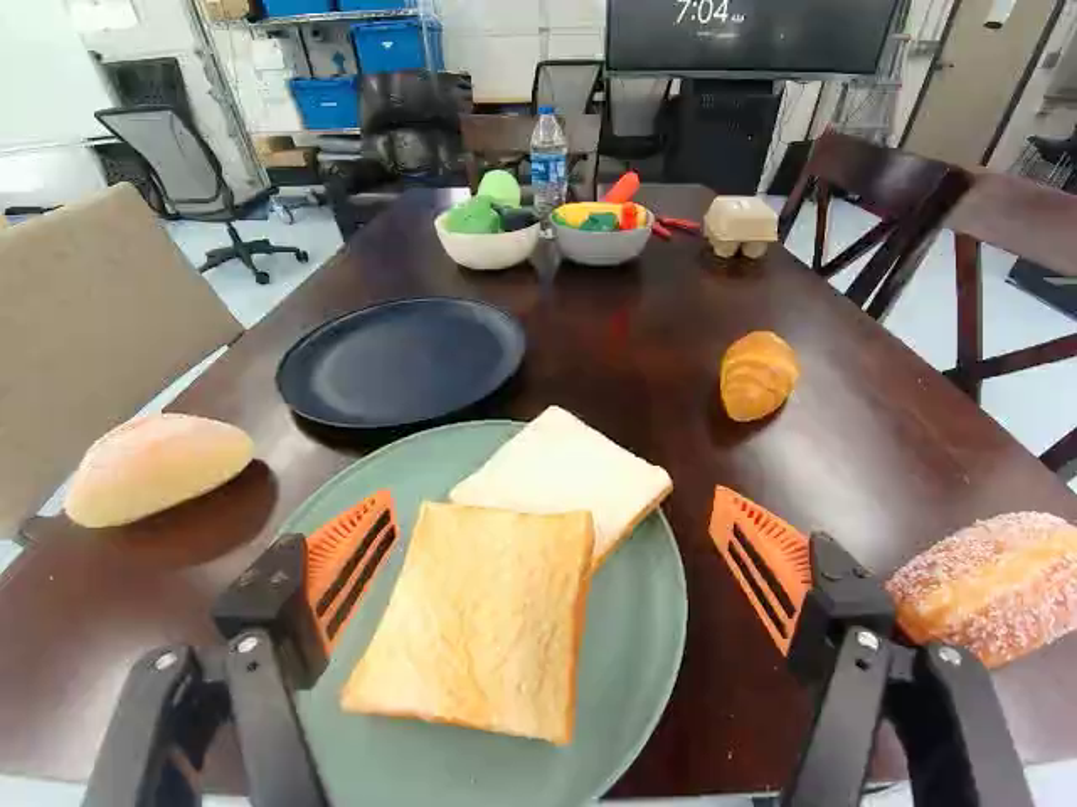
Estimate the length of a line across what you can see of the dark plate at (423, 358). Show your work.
Real size ≈ 24.8 cm
Edges: (286, 404), (521, 327)
Size in the image = √((521 - 286)² + (404 - 327)²) = 247 px
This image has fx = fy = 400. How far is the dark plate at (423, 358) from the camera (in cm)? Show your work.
Depth = focal length · real size / size in the image = 400 · 24.8 / 247 = 40.2 cm
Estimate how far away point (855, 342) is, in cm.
46.5
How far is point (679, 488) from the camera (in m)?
0.31
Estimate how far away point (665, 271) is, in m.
0.63
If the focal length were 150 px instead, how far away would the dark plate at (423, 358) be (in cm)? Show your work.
Depth = focal length · real size / size in the image = 150 · 24.8 / 247 = 15.1 cm
